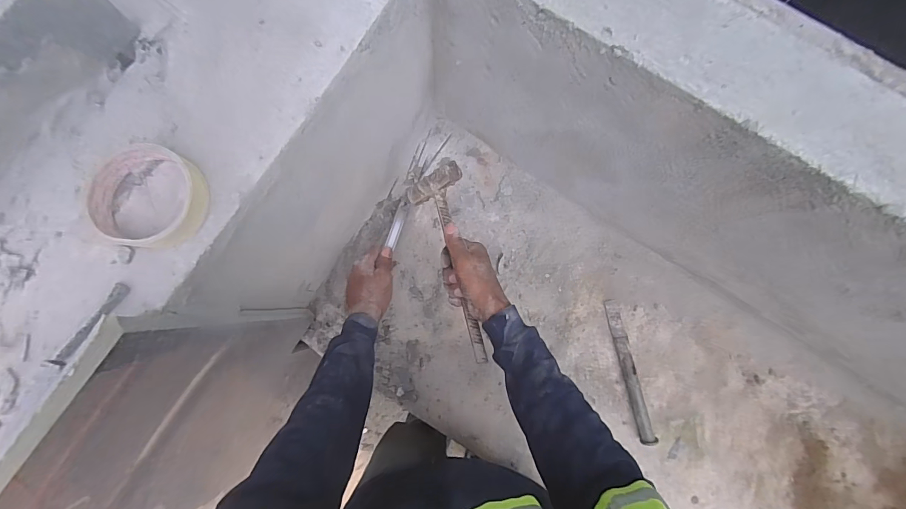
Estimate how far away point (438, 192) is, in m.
0.531
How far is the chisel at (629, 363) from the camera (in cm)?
65.9
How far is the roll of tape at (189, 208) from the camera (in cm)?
31.5
